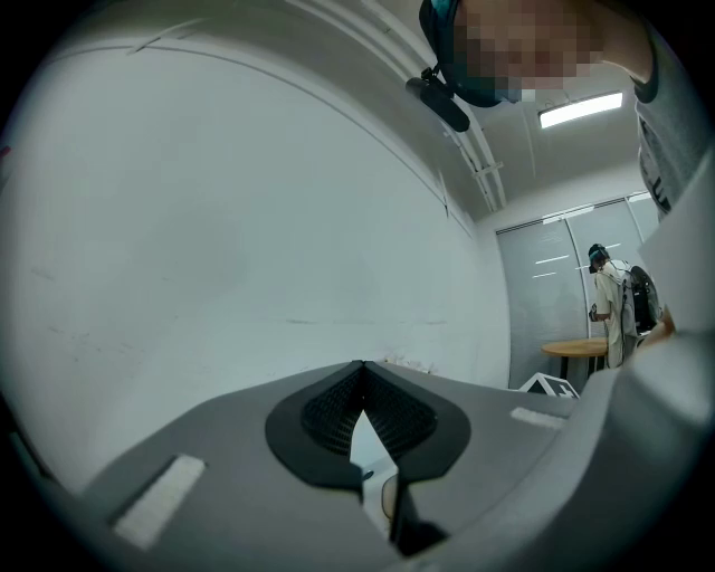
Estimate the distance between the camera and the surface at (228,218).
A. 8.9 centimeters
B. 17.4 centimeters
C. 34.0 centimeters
C.
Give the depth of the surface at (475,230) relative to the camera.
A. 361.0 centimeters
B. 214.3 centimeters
B.
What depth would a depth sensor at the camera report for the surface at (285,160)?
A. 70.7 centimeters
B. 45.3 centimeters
B.
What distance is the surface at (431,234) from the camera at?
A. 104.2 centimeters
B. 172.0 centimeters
A.
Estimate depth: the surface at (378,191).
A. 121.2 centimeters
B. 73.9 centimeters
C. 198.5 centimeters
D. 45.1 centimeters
B.
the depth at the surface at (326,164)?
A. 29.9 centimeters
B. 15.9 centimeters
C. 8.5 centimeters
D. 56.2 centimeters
D.
